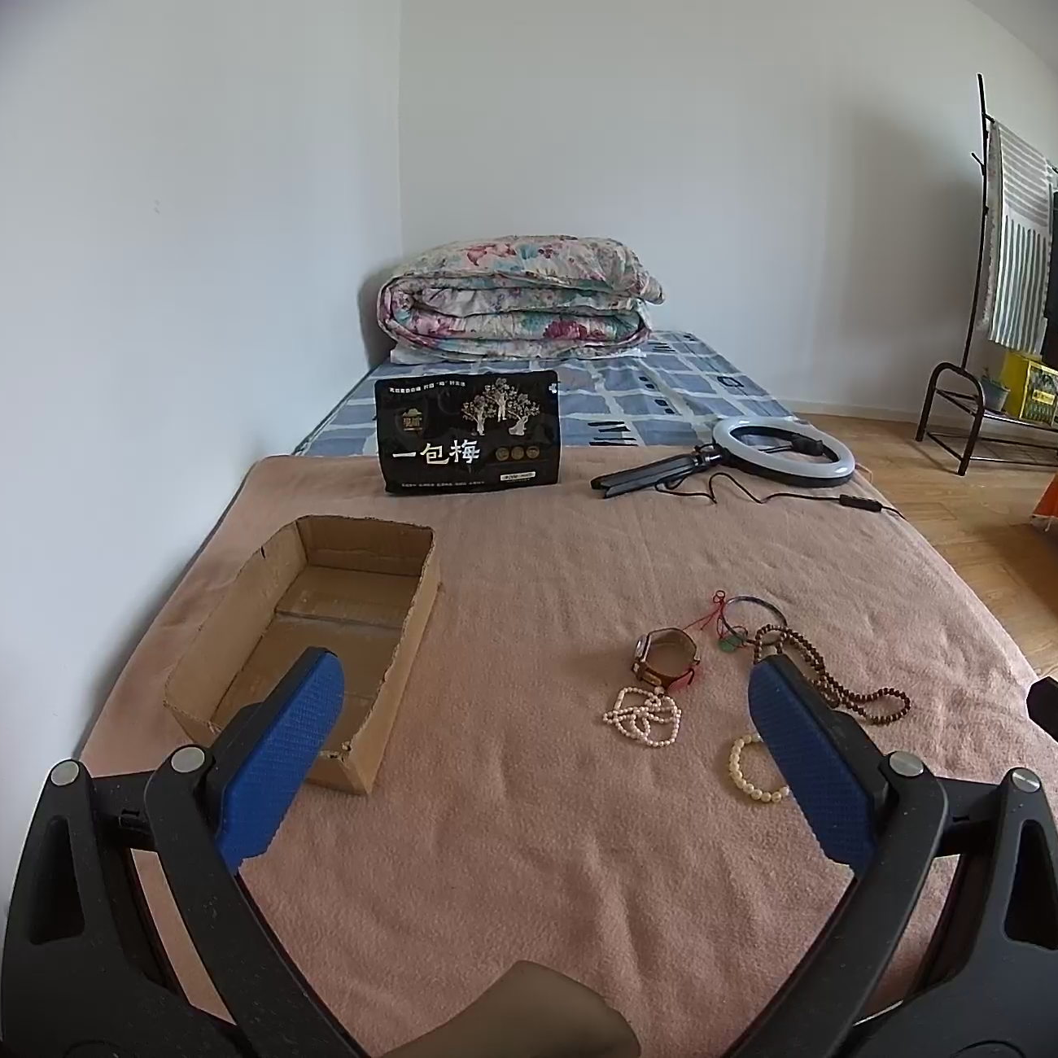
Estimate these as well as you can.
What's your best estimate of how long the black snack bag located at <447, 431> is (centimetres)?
23 centimetres.
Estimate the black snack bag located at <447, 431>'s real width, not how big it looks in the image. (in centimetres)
Something like 15 centimetres.
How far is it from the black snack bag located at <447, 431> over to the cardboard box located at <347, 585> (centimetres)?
They're about 24 centimetres apart.
